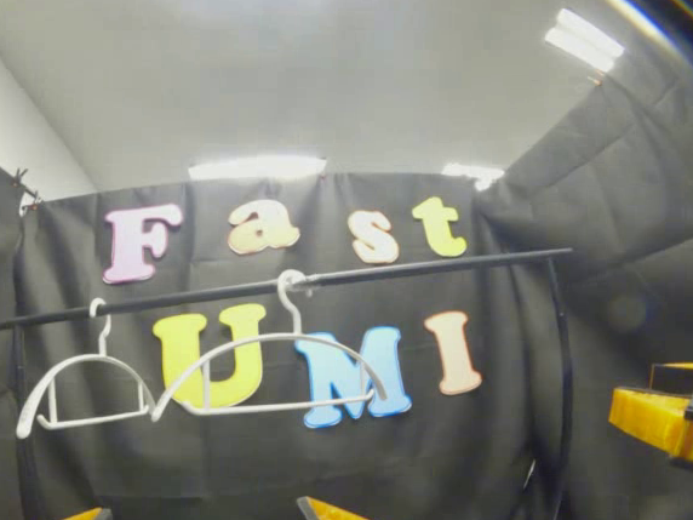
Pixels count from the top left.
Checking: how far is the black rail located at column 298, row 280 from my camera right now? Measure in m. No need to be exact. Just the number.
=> 0.53
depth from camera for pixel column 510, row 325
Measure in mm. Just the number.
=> 1296
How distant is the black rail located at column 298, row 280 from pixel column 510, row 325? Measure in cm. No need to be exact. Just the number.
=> 104
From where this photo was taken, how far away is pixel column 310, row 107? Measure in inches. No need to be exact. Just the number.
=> 97
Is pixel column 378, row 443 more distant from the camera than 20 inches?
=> Yes.
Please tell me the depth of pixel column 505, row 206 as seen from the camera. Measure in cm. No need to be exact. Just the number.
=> 159
